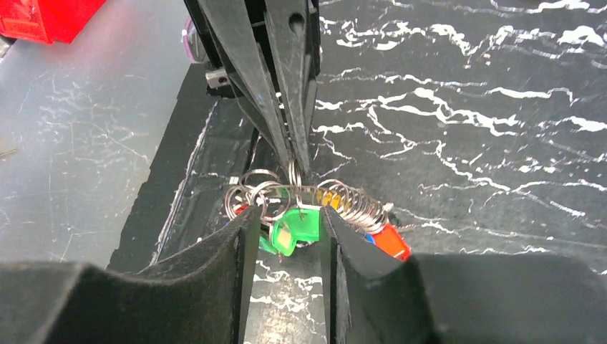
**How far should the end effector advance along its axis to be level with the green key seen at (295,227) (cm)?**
0.9 cm

